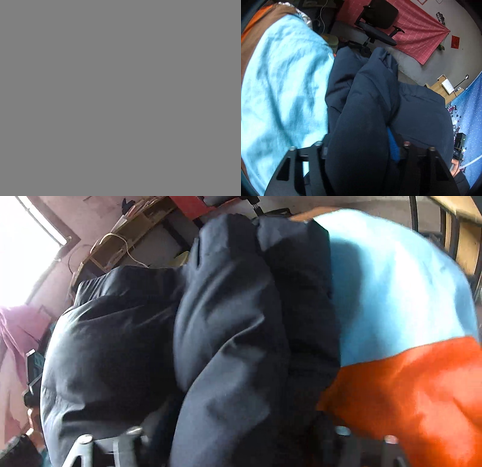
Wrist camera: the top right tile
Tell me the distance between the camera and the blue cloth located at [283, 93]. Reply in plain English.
The blue cloth located at [283, 93] sits about 3.8 in away.

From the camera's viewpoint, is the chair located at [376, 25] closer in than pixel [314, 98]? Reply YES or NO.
NO

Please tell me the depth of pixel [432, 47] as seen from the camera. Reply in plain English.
46.5 in from the camera.

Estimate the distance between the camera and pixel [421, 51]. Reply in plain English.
Approximately 53.0 in.

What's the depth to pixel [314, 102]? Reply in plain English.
About 5.0 in.

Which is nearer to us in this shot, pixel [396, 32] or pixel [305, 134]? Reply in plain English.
Pixel [305, 134] is in front.

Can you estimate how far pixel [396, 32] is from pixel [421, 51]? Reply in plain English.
Somewhere around 31.8 in.

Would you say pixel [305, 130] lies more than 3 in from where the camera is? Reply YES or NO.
YES

